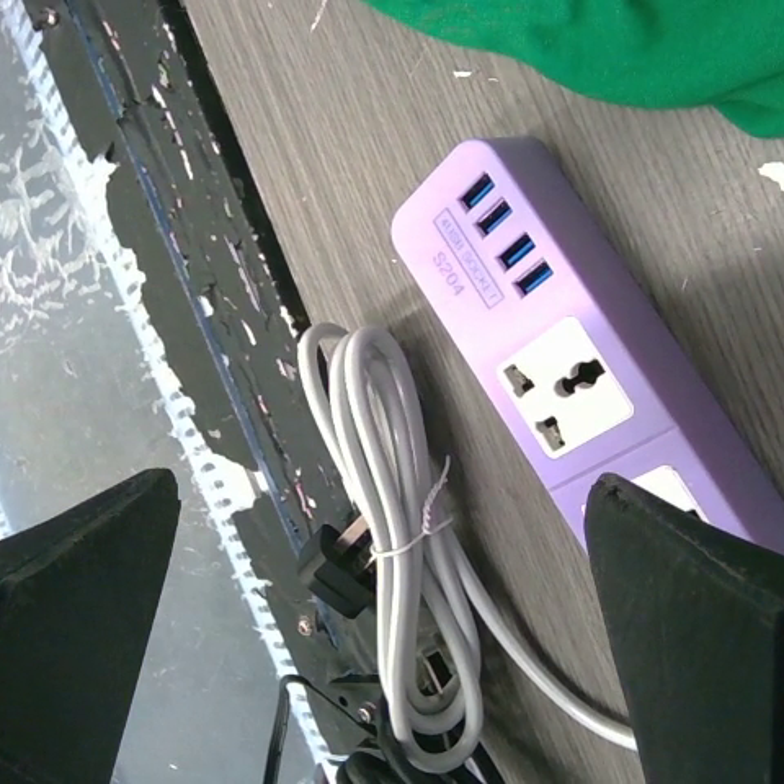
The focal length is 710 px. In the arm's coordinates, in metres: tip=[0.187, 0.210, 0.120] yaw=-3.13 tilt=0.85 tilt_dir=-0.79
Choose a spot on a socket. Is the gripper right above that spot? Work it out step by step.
Socket: pixel (598, 392)
Where the gripper would land: (551, 394)
Offset right in the image ≈ 0.014 m
Offset up in the image ≈ 0.003 m
Image right, in the arm's axes = (cos(yaw), sin(yaw)) = (cos(-3.13), sin(-3.13)) = (-1.000, -0.012)
Image up, in the arm's axes = (-sin(yaw), cos(yaw)) = (0.012, -1.000)
Move = offset right × image right + offset up × image up = 0.014 × (-1.000, -0.012) + 0.003 × (0.012, -1.000) = (-0.014, -0.003) m
Goal = tip + move = (0.187, 0.210) + (-0.014, -0.003) = (0.173, 0.207) m
Length of the move = √((-0.014)² + (-0.003)²) = 0.014 m
Lined up (within 0.02 m)? 0.014 < 0.02, so yes
